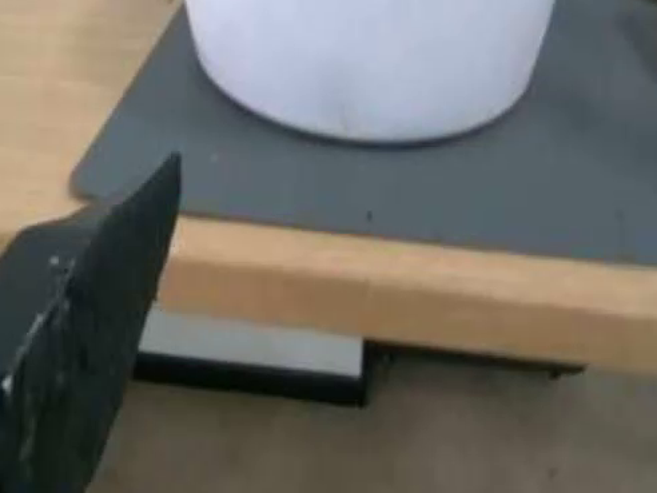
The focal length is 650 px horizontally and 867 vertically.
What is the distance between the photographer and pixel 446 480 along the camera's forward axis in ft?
3.792

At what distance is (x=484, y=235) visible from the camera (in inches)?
10.44

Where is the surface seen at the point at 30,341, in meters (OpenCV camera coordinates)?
(-0.037, 0.009, 0.084)

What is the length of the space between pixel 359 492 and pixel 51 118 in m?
0.918

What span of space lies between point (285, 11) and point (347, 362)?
97.9 centimetres

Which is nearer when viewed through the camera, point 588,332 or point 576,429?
point 588,332

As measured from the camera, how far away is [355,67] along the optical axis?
0.909 ft

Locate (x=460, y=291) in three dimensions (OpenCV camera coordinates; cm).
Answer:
(5.2, 1.3, 25.2)

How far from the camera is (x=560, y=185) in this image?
28.7 centimetres

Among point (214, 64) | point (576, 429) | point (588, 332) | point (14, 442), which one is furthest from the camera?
point (576, 429)

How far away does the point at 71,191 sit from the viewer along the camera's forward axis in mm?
281

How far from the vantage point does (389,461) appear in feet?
3.868

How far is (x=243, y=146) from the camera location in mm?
302

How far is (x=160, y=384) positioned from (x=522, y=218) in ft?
3.644

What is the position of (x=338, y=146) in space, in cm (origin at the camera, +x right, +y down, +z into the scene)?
(0.6, -3.6, 30.3)

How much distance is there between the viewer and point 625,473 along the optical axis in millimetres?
1169

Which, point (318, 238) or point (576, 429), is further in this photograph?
point (576, 429)

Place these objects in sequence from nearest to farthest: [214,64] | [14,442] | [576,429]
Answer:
1. [14,442]
2. [214,64]
3. [576,429]

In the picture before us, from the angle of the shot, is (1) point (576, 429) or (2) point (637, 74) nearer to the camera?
(2) point (637, 74)

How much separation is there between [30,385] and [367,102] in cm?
21.9

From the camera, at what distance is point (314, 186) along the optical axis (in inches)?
11.20

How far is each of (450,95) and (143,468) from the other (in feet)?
3.303

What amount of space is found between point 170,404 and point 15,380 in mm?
1218
